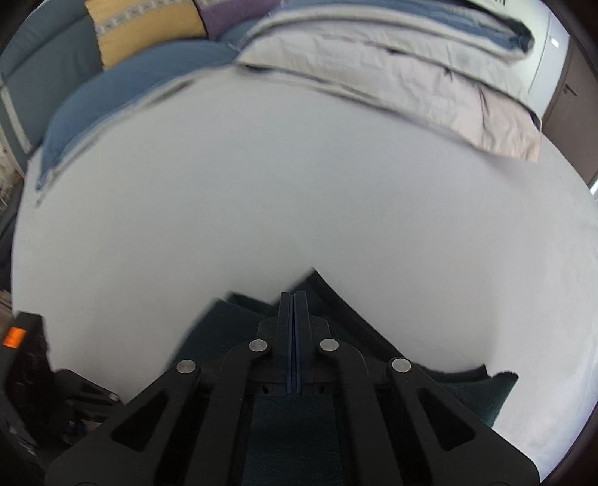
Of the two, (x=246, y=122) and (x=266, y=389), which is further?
(x=246, y=122)

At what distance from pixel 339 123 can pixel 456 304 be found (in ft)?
1.226

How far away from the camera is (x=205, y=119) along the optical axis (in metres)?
0.419

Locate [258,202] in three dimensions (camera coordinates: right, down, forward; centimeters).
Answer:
(-5.5, -5.1, 31.1)

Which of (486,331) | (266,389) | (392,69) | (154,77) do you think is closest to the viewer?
(266,389)

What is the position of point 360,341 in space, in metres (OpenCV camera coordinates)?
(0.060, 0.100, 0.206)

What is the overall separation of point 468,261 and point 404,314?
138 mm

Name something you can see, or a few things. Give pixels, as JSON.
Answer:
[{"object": "garment", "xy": [224, 321]}, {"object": "yellow cushion", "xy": [142, 29]}]

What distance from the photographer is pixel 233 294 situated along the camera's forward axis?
248 mm

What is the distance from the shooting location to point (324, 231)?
29.0cm

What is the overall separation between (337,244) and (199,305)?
0.180 m

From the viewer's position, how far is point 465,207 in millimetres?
316

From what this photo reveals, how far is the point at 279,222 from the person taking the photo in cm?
29.5

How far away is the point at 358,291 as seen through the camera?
251mm

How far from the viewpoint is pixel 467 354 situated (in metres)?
0.207

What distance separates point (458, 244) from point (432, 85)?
0.340 m

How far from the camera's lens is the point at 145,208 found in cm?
30.6
